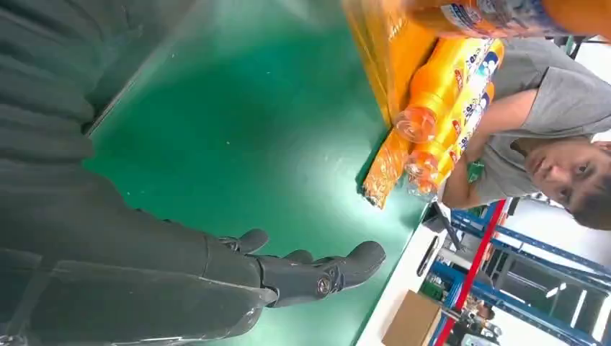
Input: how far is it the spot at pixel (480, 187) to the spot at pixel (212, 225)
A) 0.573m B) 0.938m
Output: B) 0.938m
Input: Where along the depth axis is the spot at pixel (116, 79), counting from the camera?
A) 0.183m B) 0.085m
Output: A) 0.183m
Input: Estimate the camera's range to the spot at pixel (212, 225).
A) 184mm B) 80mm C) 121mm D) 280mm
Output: D) 280mm
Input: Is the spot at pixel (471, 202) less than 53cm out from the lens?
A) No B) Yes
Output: A) No
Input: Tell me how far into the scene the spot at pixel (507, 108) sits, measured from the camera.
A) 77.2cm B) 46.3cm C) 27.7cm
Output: A) 77.2cm
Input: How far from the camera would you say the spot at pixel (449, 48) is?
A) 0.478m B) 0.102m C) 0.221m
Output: A) 0.478m
